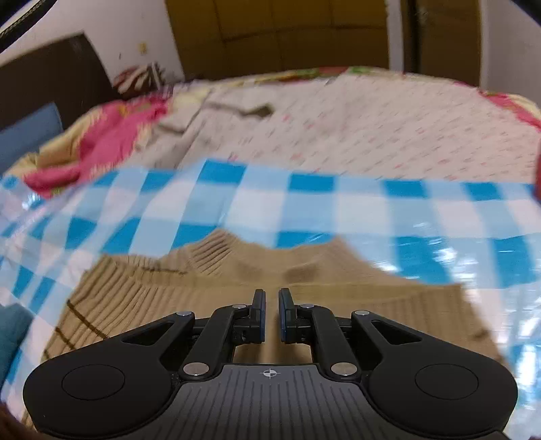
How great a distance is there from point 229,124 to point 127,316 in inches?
15.88

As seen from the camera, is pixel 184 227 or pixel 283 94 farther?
pixel 283 94

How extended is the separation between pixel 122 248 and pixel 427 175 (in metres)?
0.40

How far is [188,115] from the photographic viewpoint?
0.54 metres

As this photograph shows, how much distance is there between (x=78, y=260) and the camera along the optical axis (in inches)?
10.42

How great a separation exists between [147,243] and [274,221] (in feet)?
0.47

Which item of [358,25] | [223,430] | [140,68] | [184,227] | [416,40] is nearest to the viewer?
[223,430]

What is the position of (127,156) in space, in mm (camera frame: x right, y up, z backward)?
(-364, 196, -546)

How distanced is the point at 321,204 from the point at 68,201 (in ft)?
1.38

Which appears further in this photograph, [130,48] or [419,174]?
[130,48]

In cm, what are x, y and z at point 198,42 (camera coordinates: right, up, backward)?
(-58.3, 154.8, -153.6)

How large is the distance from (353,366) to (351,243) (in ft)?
0.57

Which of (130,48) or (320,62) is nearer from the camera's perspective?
(130,48)

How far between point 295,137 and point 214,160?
0.423 feet

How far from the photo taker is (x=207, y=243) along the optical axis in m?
0.23

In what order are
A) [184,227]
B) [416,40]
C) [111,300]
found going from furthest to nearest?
[416,40] → [184,227] → [111,300]

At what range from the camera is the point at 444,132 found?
1.154 feet

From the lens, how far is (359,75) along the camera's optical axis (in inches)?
21.52

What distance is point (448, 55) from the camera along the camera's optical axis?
146.1 cm

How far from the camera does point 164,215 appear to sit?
277mm

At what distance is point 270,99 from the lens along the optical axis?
51.5 cm

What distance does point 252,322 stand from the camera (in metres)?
0.09

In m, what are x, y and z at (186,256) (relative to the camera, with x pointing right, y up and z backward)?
(-0.077, -0.020, -0.220)
